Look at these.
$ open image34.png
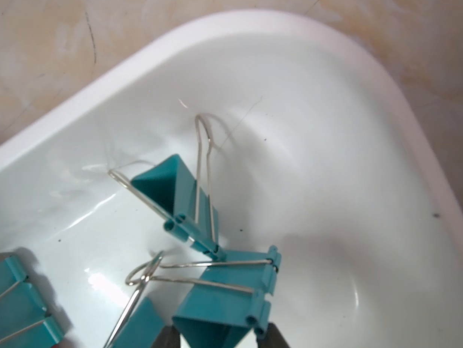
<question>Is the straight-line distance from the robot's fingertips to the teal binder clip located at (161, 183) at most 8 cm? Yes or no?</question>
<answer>Yes.</answer>
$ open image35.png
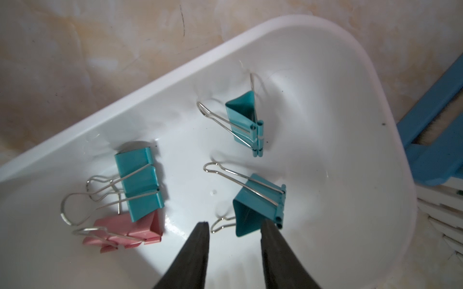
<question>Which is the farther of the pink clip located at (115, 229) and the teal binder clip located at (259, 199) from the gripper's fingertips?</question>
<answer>The pink clip.</answer>
